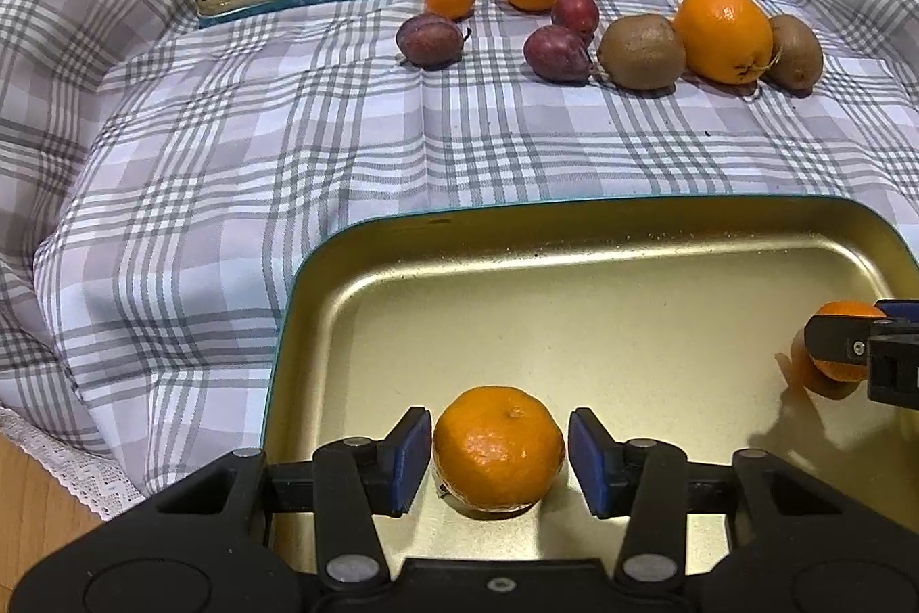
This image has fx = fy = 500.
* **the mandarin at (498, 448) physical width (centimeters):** 4
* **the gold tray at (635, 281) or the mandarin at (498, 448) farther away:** gold tray
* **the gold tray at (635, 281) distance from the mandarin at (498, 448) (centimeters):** 12
